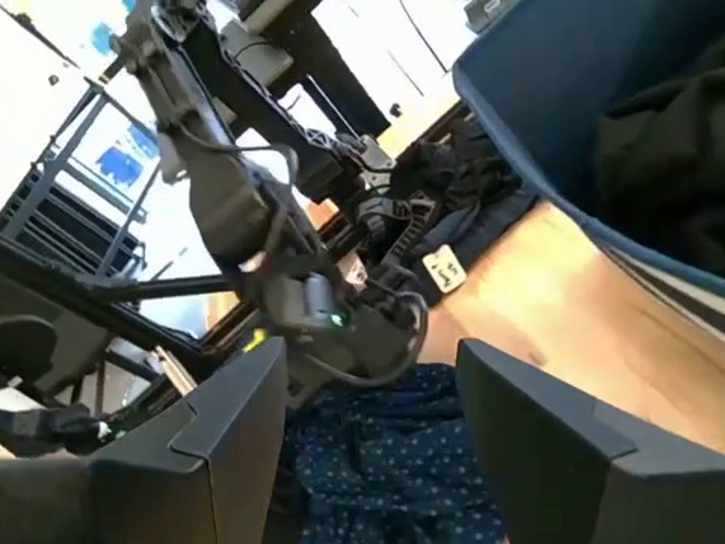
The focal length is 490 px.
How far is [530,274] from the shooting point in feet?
1.75

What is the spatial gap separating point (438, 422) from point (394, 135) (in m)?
0.54

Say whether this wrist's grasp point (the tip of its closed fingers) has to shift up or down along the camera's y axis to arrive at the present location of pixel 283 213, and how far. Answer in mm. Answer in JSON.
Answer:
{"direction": "up", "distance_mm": 62}

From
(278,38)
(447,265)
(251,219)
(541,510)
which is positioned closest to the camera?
(541,510)

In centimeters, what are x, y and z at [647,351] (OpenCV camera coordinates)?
(24.4, 6.9, 43.7)

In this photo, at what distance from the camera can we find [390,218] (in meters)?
0.64

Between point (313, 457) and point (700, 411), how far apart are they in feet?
1.09

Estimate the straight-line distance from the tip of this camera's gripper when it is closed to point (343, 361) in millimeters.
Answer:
302

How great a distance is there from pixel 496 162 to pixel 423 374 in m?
0.26

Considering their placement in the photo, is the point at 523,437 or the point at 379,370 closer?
the point at 523,437

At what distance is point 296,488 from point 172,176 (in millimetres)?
323

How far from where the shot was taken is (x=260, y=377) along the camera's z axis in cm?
8.1

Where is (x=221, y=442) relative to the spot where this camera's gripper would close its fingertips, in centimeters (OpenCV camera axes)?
(-2.0, 0.2, -4.9)

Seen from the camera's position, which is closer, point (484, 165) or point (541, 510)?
point (541, 510)

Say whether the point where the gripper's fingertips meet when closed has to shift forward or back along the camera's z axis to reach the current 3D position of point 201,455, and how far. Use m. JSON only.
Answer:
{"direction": "back", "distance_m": 0.053}

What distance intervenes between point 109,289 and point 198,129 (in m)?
0.39

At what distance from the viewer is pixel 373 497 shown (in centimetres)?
43.3

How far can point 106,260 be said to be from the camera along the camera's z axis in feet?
9.37

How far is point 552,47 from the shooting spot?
388 mm

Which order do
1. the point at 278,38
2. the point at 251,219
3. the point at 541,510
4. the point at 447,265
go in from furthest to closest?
the point at 278,38 → the point at 447,265 → the point at 251,219 → the point at 541,510

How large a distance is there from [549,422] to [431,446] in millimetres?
387

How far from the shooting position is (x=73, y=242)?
8.985 feet

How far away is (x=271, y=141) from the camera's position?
60.5cm

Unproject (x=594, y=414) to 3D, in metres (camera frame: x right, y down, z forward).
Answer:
(0.033, 0.020, 0.071)

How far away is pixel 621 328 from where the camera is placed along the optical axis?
458 mm

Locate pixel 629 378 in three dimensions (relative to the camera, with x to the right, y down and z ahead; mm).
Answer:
(228, 92, 434)

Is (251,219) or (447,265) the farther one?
(447,265)
